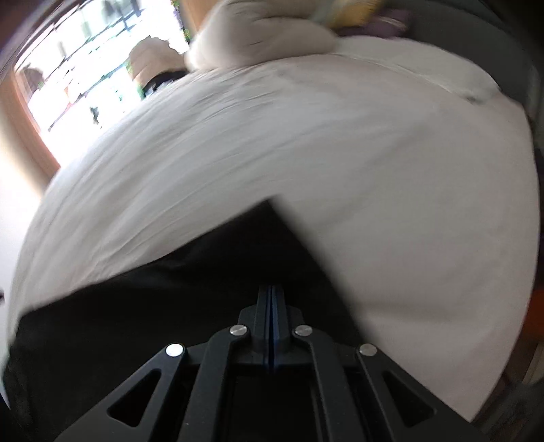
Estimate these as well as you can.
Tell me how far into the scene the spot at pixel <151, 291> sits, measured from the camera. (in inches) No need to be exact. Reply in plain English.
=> The camera sees the spot at pixel <151, 291> at a depth of 5 in.
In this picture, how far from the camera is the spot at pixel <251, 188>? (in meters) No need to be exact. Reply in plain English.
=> The spot at pixel <251, 188> sits 0.19 m from the camera.
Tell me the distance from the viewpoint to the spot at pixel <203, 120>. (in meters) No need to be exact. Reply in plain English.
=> From the lens, the spot at pixel <203, 120> is about 0.33 m away.
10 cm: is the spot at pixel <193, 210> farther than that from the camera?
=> Yes
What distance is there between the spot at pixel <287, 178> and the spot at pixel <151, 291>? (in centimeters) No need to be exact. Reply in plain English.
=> The real-world distance between the spot at pixel <287, 178> and the spot at pixel <151, 291> is approximately 15 cm.
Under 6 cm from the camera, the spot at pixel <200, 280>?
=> No
